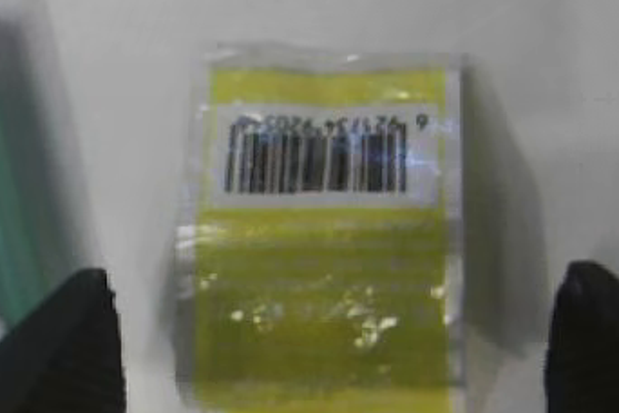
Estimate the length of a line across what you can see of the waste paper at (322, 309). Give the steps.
Physical size ≈ 3.8 cm
Edge pixels: (176, 309), (460, 309)
Size in the image = 460 − 176 = 284 px
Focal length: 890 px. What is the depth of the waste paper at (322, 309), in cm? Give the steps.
Depth = focal length × physical size ÷ size in the image = 890 × 3.8 ÷ 284 = 11.9 cm
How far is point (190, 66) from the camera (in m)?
0.129
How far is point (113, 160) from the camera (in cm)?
13.2
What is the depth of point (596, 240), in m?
0.127
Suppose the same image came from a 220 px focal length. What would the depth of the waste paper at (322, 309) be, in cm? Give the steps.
Depth = focal length × physical size ÷ size in the image = 220 × 3.8 ÷ 284 = 2.9 cm
